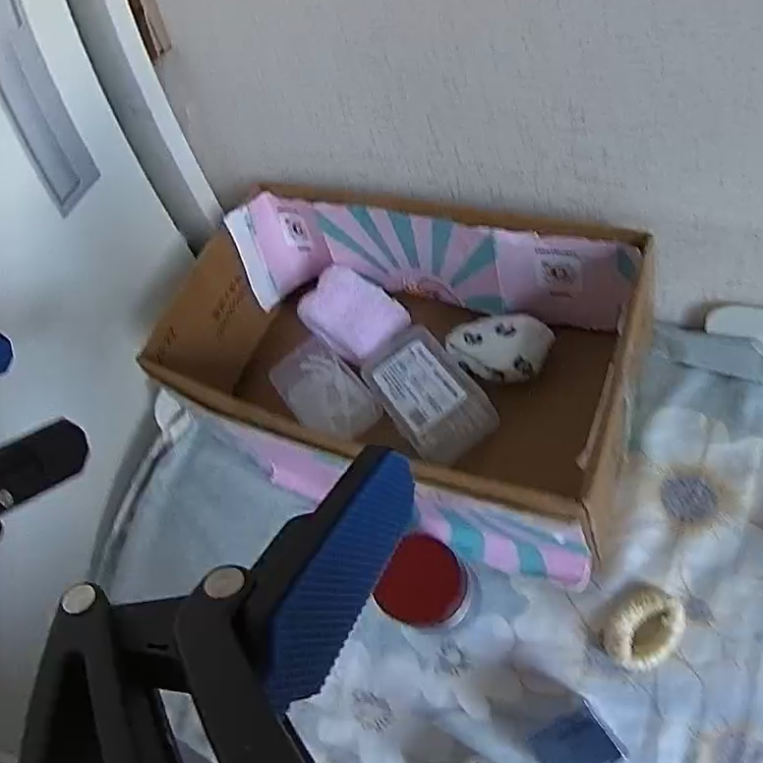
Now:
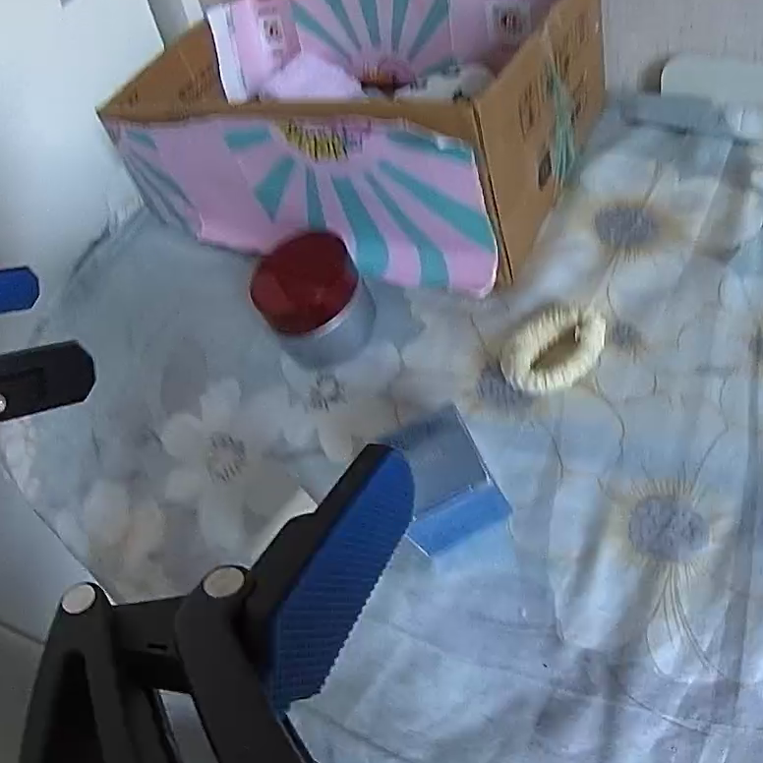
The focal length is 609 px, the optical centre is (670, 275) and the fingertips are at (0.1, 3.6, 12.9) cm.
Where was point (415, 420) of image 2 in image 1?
[540, 688]
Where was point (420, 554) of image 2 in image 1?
out of view
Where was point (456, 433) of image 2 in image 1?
[576, 699]
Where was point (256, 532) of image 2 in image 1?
out of view
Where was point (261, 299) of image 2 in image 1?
[384, 605]
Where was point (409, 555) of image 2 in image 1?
out of view
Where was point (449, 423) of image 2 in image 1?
[569, 691]
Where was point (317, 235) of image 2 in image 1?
[419, 538]
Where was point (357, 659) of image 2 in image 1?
out of view
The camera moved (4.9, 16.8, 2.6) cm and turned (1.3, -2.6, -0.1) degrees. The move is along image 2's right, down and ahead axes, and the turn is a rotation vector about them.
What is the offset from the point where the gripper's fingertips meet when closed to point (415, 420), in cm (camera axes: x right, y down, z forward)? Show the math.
Same point in image 1: (540, 688)
Lens distortion: too large to triangulate
Depth by eye ≈ 24.6 cm
Right of the camera ≈ -11.2 cm
Down from the camera ≈ 6.4 cm
Offset = (right, down, depth) − fingertips = (-11.2, 6.4, 24.6) − (0.1, 3.6, 12.9) = (-11.3, 2.8, 11.7) cm
Between the fingers? no
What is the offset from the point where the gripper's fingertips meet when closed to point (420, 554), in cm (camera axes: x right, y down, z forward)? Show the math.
Same point in image 1: out of view, so can't triangulate
Depth by eye ≈ 19.9 cm
Right of the camera ≈ -9.5 cm
Down from the camera ≈ 10.6 cm
Offset = (right, down, depth) − fingertips = (-9.5, 10.6, 19.9) − (0.1, 3.6, 12.9) = (-9.6, 7.0, 7.0) cm
Between the fingers? no
